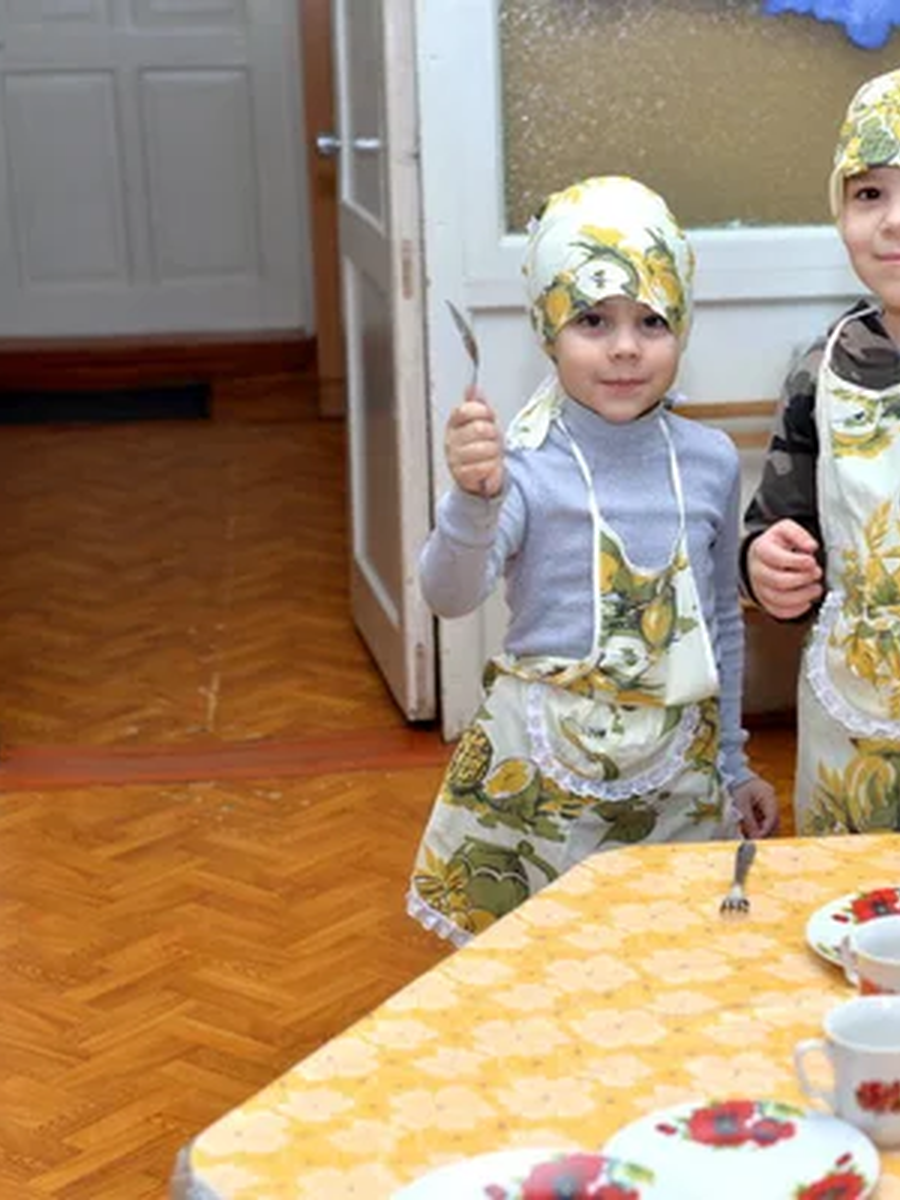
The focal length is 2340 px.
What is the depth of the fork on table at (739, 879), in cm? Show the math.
Edges: (741, 840), (733, 916)
True span ≈ 6.1 cm
Apparent span = sqrt((741 - 733)^2 + (916 - 840)^2) = 76 px
Depth = focal length * true span / apparent span = 2340 * 6.1 / 76 = 187.8 cm
